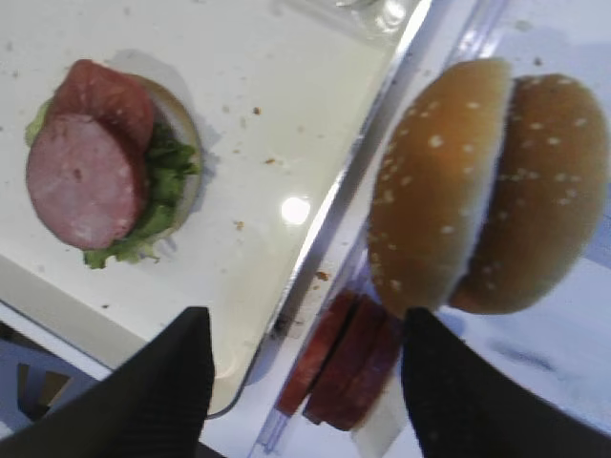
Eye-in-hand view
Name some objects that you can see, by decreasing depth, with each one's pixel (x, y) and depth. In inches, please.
1. green lettuce leaf: [169, 162]; 9.3 in
2. white tray: [279, 94]; 9.2 in
3. red sausage piece: [114, 98]; 8.9 in
4. clear plastic container: [558, 348]; 8.9 in
5. red sausage piece: [86, 182]; 8.7 in
6. red sausage piece: [296, 389]; 7.7 in
7. red sausage piece: [362, 392]; 7.7 in

